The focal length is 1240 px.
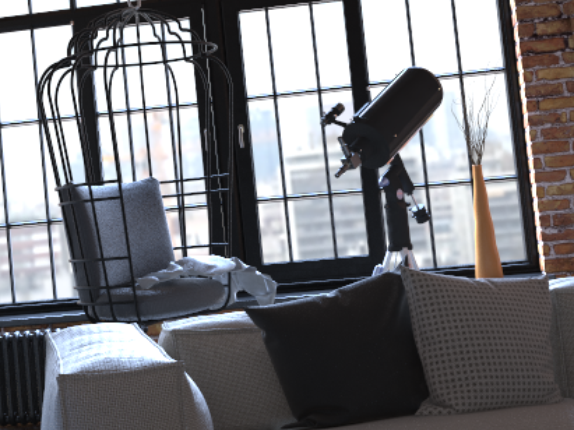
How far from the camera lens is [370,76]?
43661 mm

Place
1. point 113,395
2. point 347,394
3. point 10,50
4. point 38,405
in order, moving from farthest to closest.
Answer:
point 10,50 → point 38,405 → point 347,394 → point 113,395

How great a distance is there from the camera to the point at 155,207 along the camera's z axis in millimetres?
4797

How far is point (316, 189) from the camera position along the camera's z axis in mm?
43823

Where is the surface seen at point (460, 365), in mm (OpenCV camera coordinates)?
(420, 365, 3113)

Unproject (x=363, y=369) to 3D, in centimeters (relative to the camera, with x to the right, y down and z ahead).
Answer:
(19, 38, 312)

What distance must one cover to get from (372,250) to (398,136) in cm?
127

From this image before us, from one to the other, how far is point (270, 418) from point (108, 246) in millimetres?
1475

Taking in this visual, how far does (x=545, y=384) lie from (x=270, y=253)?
40781 millimetres

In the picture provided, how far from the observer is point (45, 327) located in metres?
6.02

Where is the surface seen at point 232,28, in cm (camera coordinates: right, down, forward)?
(-27, -93, 617)

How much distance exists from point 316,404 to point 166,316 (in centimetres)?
140

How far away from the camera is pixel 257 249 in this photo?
6.18 metres

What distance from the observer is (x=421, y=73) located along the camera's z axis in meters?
5.15

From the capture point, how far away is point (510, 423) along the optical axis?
2.93 m

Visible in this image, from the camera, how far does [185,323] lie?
3.39 metres

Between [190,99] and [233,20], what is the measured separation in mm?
37894

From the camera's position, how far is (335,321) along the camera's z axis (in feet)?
10.4

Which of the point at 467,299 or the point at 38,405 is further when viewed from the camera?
the point at 38,405

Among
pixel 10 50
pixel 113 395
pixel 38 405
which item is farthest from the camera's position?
pixel 10 50

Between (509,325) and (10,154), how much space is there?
41.2 meters

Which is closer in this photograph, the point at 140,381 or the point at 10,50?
the point at 140,381

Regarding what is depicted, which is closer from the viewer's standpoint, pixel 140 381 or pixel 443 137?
pixel 140 381
